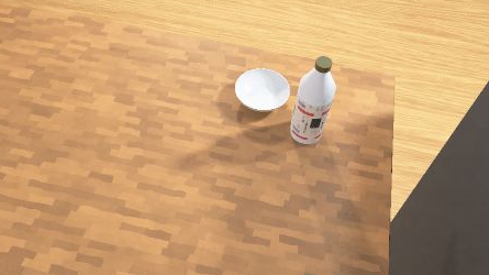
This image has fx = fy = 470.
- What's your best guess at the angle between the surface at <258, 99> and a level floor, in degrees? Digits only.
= 0
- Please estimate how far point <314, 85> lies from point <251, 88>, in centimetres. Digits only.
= 24
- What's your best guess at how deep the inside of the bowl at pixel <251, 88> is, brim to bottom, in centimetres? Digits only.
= 3
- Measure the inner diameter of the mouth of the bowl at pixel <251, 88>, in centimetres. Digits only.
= 12
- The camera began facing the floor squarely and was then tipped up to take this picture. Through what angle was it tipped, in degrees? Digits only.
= 36
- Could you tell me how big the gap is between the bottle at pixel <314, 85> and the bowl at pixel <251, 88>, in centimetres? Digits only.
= 3
